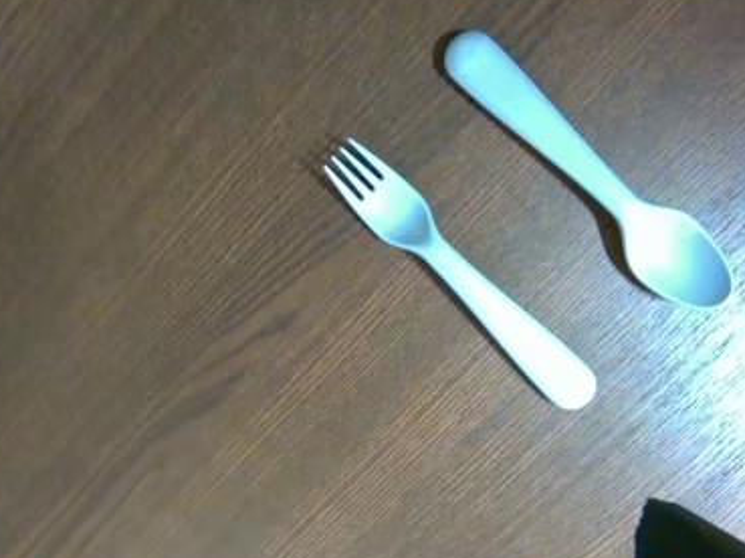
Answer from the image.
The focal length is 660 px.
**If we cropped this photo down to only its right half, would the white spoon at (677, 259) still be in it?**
Yes

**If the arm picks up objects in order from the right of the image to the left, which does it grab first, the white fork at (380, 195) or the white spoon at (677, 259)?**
The white spoon

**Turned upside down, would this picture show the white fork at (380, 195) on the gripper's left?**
Yes

